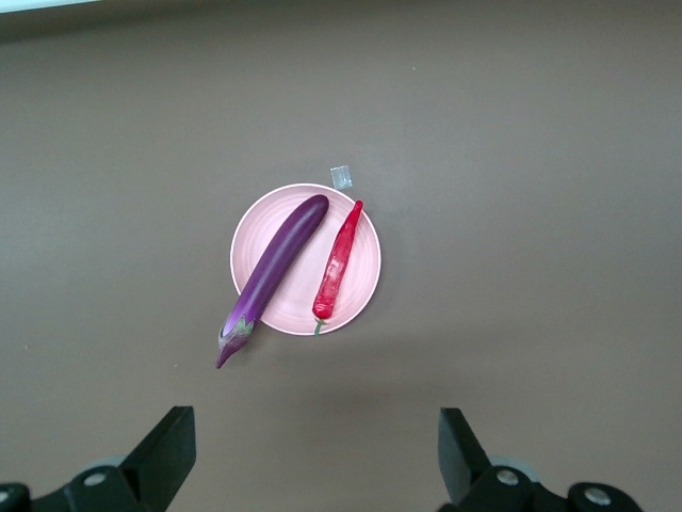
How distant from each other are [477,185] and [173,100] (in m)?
0.430

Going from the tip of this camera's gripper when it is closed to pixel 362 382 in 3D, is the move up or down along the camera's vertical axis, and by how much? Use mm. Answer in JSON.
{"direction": "down", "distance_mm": 102}

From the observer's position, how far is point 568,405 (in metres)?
0.539

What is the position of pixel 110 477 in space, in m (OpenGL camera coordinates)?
(-0.059, -0.055, -0.104)

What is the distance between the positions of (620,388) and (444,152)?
1.265 ft

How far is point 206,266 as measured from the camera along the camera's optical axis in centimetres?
56.9

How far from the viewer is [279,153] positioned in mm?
559

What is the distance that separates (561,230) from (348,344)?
0.316m

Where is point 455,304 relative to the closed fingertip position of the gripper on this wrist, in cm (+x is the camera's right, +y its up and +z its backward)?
(15.8, 0.4, -38.3)

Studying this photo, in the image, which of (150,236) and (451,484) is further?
(150,236)

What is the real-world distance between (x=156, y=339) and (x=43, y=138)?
0.329m

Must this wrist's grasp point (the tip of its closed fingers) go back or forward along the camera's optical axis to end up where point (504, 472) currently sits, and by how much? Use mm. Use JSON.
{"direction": "back", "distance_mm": 59}

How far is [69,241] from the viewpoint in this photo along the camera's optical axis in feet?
1.912

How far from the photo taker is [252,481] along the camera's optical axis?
22.54 inches

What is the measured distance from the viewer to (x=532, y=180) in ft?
1.760

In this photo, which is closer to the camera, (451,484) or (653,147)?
(451,484)

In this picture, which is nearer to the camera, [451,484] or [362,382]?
[451,484]

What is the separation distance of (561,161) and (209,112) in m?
0.474

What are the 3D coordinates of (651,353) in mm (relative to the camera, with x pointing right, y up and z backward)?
(399, -120, -531)

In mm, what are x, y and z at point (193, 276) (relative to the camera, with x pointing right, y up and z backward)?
(-209, -22, -571)

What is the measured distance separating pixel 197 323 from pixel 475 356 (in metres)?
0.381

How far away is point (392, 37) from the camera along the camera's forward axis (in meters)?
0.545

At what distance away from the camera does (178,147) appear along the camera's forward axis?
0.568 metres

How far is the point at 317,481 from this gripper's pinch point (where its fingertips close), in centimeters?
47.0

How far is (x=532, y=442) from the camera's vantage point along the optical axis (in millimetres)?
543
